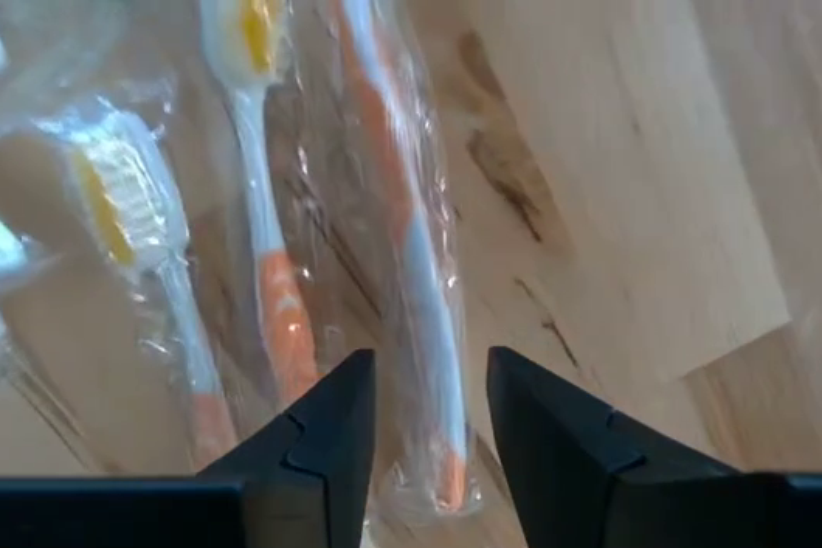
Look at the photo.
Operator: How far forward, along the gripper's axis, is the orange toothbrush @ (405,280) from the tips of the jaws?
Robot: 1.6 centimetres
